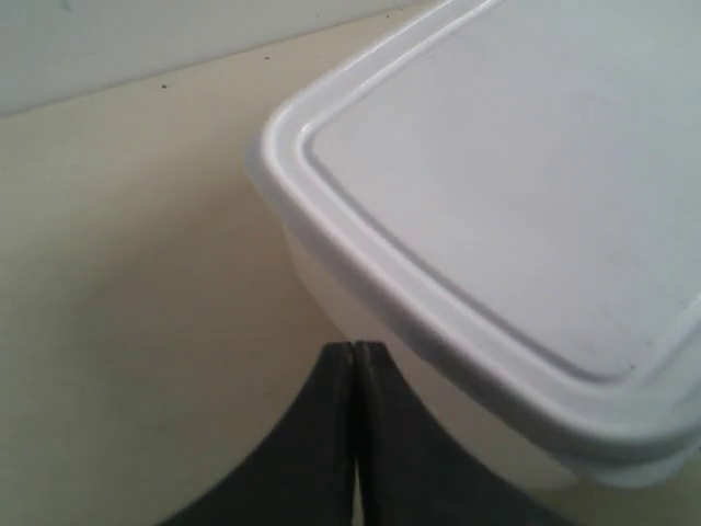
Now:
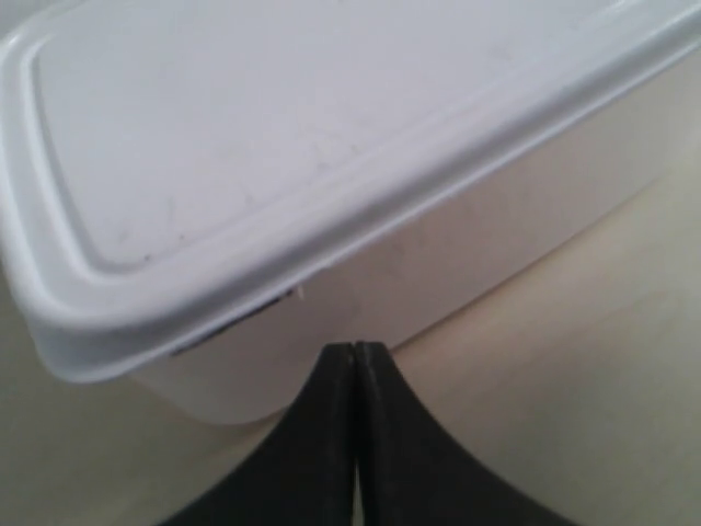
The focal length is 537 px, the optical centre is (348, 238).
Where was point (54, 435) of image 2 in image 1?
[97, 230]
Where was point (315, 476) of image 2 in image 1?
on the gripper
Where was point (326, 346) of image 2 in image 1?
on the gripper
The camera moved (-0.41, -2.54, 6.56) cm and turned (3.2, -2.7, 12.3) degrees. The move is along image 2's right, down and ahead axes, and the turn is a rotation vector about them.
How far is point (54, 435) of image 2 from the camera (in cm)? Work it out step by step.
In image 1: (97, 230)
Lens distortion: small
Without the rotation = (97, 230) rotated by (-3.2, 2.7, -12.3) degrees = (133, 310)
Disparity in y = 310 - 435 = -125 px
Pixels from centre = 310 - 238 = 72 px
Depth = (focal length * move down - pixels from centre * move ahead) / disparity = (537 * (-2.54) - 72 * 6.56) / (-125) = (-1363.98 - 472.32) / (-125) = -1836.3 / (-125) = 14.7 cm
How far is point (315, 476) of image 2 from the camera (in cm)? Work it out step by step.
In image 1: it moves with the camera, so can't triangulate
Depth ~ 6.8 cm
